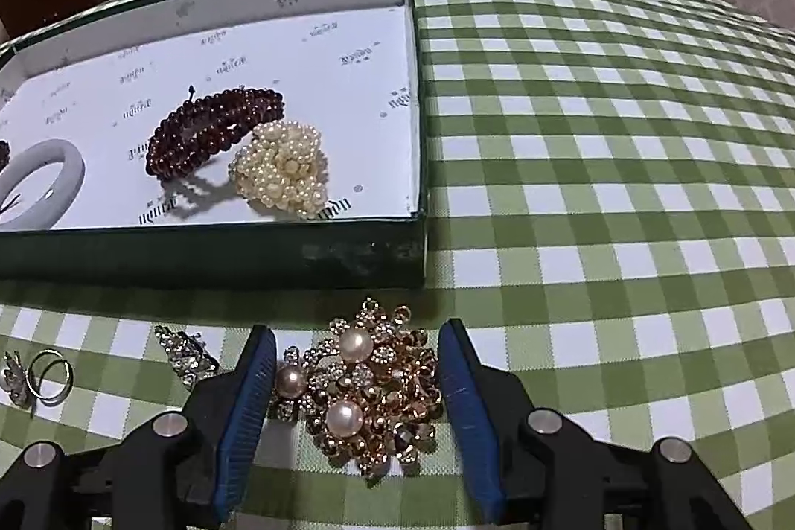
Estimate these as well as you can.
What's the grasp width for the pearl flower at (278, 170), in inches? I'd put it at 1.3 inches.
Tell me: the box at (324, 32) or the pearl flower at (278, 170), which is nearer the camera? The pearl flower, it seems.
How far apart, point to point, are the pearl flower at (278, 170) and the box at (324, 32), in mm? They're about 138 millimeters apart.
